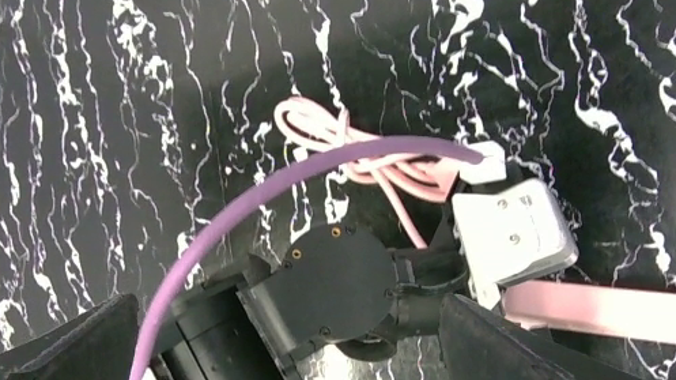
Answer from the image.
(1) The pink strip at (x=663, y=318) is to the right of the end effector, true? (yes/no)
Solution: Yes.
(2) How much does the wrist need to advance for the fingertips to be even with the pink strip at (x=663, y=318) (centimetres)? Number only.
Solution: 10.7
